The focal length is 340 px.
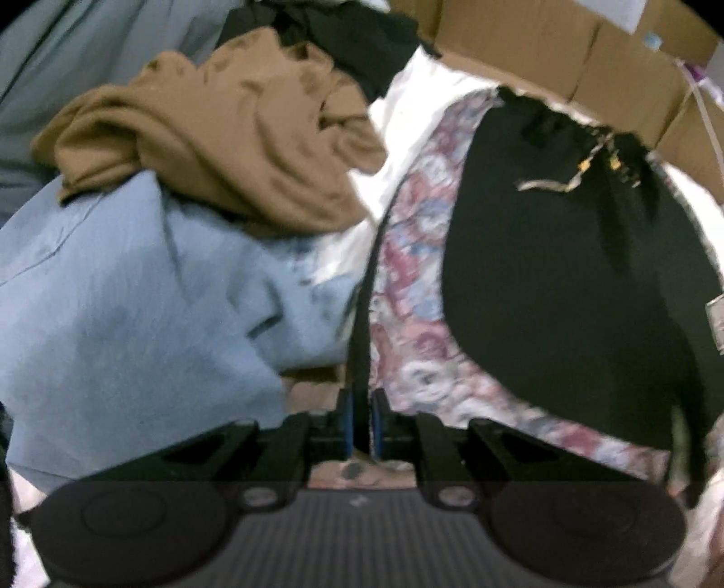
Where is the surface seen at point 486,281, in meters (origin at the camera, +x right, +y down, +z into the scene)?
(0.111, -0.029, 0.278)

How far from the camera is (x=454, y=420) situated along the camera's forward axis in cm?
22.9

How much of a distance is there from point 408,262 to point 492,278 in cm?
7.7

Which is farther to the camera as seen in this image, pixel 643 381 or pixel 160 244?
pixel 643 381

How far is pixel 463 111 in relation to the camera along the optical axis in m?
0.380

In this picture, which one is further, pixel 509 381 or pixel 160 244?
pixel 509 381

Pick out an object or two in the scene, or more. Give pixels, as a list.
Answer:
- rumpled light blue garment [135,308]

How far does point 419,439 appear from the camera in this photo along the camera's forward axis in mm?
85

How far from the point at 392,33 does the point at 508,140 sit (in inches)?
8.85

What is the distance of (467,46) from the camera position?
0.514 m

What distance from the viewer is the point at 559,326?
0.260m

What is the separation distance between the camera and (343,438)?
0.091m

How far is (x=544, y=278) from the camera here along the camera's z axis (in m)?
0.281

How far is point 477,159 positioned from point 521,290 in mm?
173

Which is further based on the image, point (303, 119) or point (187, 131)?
point (303, 119)

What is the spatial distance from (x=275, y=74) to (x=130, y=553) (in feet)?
1.188

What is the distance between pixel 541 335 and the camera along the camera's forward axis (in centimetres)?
25.6

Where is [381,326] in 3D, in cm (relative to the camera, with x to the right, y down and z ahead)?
(1.7, 0.9, 25.4)
